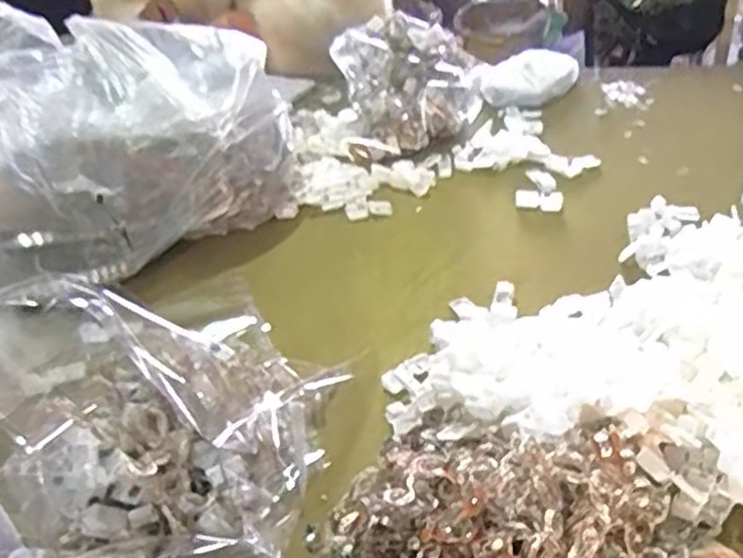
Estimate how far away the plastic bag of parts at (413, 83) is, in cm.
99.9
